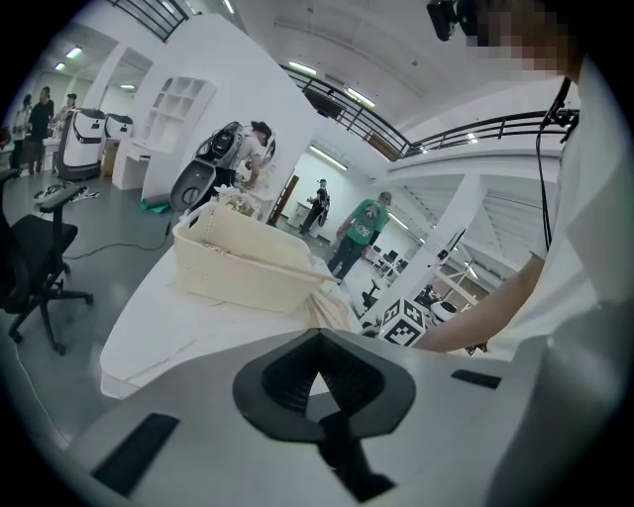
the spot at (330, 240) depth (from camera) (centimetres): 470.0
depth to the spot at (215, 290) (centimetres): 29.9
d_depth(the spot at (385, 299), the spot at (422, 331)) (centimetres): 150.1
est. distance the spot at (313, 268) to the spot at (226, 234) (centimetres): 31.8
